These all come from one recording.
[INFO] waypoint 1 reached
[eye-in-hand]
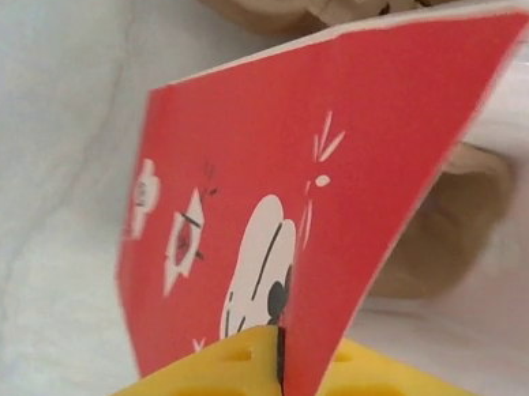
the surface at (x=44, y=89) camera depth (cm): 34.9
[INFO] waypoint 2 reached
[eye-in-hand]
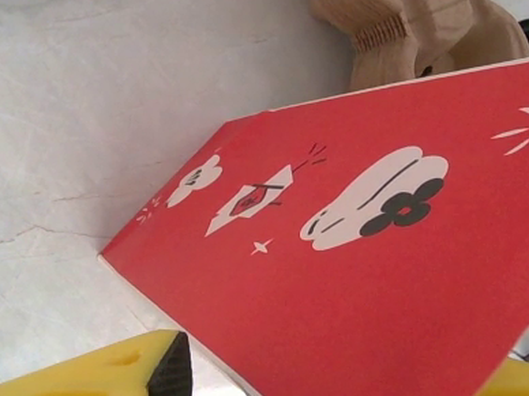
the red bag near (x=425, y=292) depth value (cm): 8.0
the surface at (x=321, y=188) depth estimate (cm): 13.6
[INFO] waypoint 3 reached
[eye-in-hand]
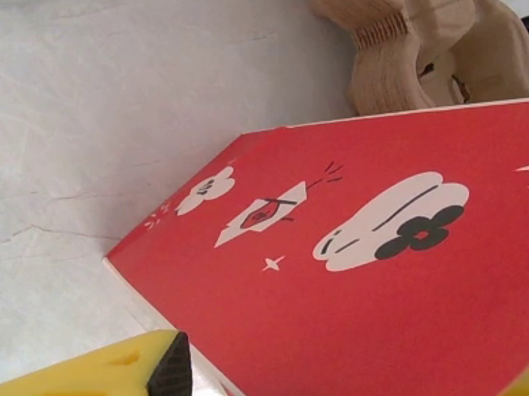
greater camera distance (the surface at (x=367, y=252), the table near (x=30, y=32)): table near (x=30, y=32)
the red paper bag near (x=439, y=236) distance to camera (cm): 10.7
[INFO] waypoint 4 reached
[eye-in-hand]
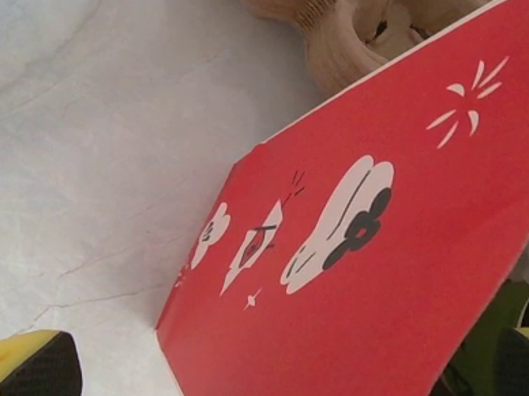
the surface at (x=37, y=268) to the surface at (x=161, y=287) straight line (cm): 6.7
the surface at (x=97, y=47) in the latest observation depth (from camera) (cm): 32.0
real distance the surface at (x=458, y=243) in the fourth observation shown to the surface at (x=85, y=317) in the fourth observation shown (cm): 25.9
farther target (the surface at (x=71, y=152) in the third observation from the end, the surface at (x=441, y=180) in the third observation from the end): surface at (x=71, y=152) in the third observation from the end
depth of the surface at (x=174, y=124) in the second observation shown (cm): 31.6
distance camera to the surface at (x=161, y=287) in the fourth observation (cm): 31.0
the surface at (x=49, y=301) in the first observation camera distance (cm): 35.8
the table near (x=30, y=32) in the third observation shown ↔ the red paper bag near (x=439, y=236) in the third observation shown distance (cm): 25.3
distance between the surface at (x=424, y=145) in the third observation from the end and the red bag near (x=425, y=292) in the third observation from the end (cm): 4.1
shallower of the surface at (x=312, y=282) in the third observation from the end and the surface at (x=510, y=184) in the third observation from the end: surface at (x=510, y=184) in the third observation from the end
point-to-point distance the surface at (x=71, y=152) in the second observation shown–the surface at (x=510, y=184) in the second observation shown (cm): 25.6
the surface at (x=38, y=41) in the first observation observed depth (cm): 34.7
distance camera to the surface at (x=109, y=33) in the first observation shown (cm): 35.0
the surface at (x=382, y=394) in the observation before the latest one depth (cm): 8.2
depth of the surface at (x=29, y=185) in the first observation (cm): 35.2
